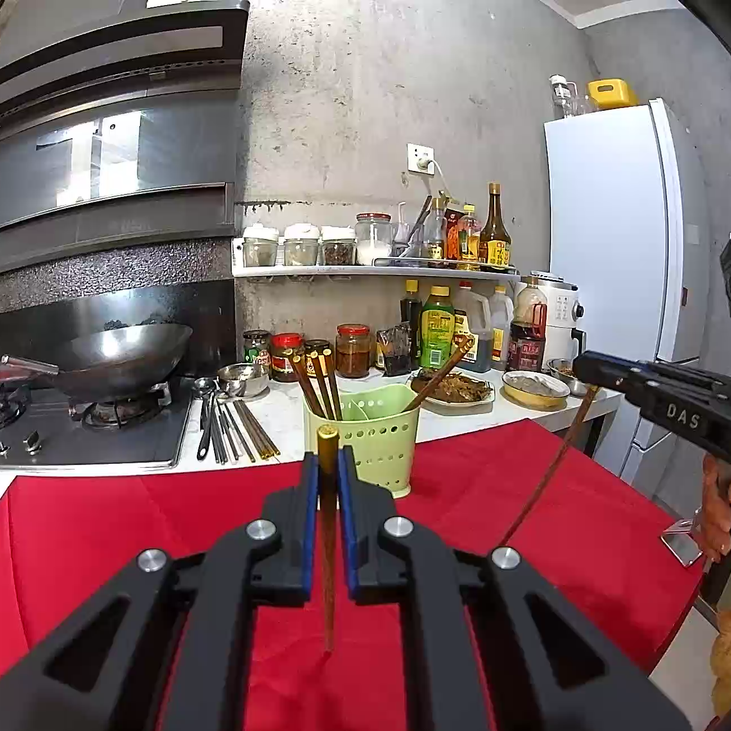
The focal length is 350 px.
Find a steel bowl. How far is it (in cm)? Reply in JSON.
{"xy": [241, 379], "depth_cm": 76.5}
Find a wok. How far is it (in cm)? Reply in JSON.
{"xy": [110, 377], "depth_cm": 50.6}
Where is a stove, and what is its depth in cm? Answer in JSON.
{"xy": [116, 430], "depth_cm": 58.0}
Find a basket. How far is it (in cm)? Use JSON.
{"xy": [375, 425], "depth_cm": 39.5}
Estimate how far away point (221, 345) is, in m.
0.870
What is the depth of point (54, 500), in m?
0.374
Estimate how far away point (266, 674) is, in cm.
20.6
